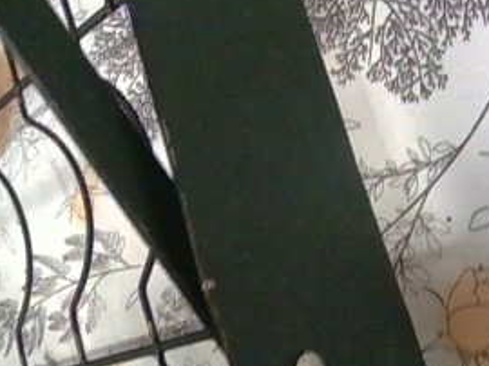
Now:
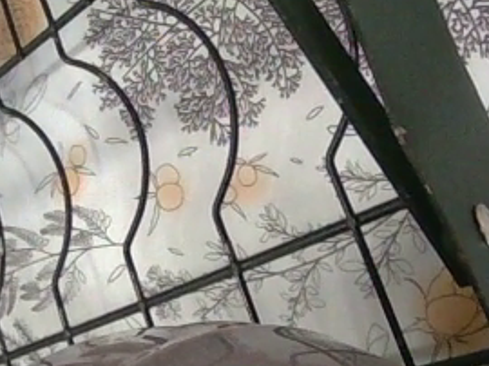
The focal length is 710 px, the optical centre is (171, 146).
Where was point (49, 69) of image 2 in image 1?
hidden
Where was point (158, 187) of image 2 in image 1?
hidden
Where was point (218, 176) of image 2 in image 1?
hidden
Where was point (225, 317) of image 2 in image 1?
hidden
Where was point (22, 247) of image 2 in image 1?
[47, 275]
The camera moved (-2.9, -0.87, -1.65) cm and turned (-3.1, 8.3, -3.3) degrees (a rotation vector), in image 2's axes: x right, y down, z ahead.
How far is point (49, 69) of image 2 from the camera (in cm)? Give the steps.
Match in image 1: hidden, so can't triangulate
Depth ≈ 26.2 cm
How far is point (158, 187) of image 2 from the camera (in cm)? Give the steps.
Match in image 1: hidden, so can't triangulate
Depth ≈ 23.1 cm
